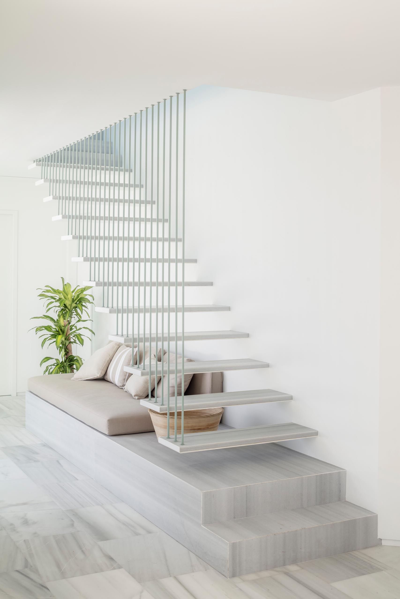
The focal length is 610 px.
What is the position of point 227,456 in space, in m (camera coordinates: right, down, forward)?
(0.16, 0.92, 3.56)

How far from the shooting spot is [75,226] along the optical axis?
5.17 meters

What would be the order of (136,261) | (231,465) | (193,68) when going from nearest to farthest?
(193,68) < (231,465) < (136,261)

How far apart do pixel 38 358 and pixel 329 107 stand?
16.2 ft

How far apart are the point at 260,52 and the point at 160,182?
113 inches

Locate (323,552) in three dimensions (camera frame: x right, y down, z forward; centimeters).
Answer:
(60, 123, 296)

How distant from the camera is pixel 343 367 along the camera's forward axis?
3.29 metres

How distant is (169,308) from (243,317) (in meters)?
0.84

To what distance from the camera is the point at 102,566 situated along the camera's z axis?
2.83 metres

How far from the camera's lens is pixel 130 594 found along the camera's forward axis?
8.46 ft

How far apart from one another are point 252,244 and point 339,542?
1923 millimetres

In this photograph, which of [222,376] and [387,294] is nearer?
[387,294]

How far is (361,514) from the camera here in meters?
3.10

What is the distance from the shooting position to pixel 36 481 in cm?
405

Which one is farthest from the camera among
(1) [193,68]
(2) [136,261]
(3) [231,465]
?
(2) [136,261]

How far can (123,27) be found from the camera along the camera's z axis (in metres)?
2.32

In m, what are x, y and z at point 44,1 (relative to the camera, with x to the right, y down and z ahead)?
(-0.53, -1.03, 2.09)

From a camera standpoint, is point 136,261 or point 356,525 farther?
point 136,261

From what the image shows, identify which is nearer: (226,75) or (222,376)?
(226,75)

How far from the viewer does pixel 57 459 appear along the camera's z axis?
4559mm

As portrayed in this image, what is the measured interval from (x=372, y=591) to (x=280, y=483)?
66cm

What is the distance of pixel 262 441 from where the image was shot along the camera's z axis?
3.27 metres

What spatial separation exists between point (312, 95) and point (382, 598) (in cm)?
244
